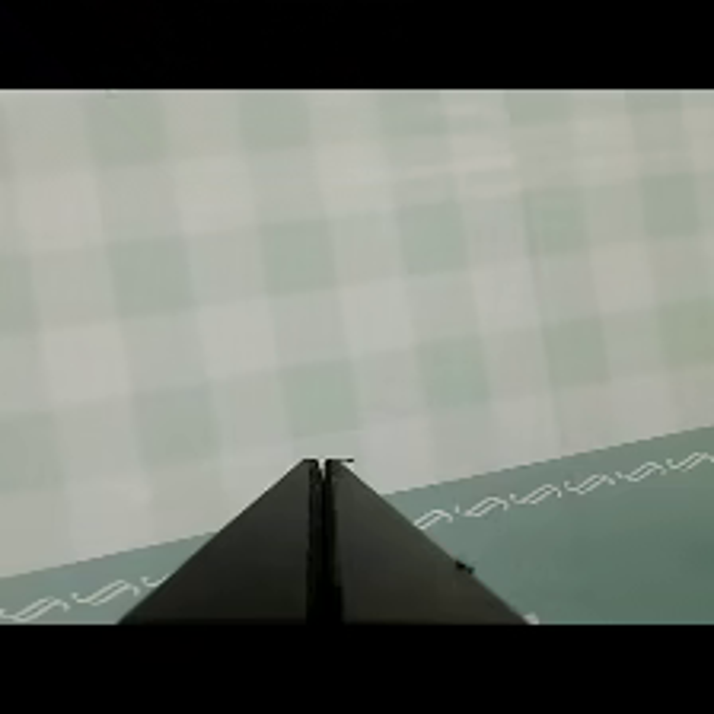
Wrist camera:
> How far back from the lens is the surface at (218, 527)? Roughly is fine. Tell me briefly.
The surface at (218, 527) sits 40 centimetres from the camera.
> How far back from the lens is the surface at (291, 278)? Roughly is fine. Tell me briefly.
The surface at (291, 278) sits 42 centimetres from the camera.
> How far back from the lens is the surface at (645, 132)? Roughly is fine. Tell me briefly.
The surface at (645, 132) sits 47 centimetres from the camera.
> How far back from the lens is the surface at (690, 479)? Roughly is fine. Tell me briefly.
The surface at (690, 479) sits 47 centimetres from the camera.
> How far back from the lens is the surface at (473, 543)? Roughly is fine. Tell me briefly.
The surface at (473, 543) sits 43 centimetres from the camera.
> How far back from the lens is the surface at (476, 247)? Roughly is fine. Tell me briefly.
The surface at (476, 247) sits 44 centimetres from the camera.
